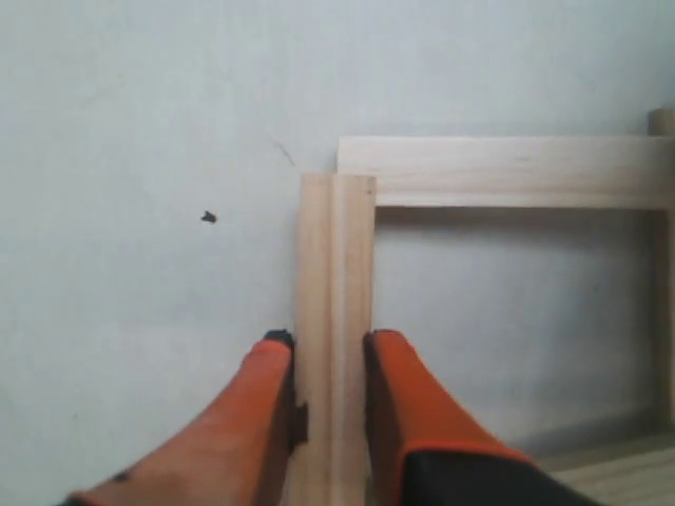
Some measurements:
What's the z-distance of the cross stick located at x=507, y=172 from the camera, in centimeters?
12.4
Length of the straight line joining the side stick located at x=335, y=242 and the cross stick located at x=507, y=172, in centimeters?
4.6
Depth of the side stick located at x=335, y=242 from the viewer, in centimeters?
11.1
What's the camera depth reading for the spot at pixel x=328, y=179, in centimeters?
11.1
If I drew a straight line from the spot at pixel x=399, y=477 to the spot at pixel x=594, y=330, how long would it be, in centimeters?
10.0
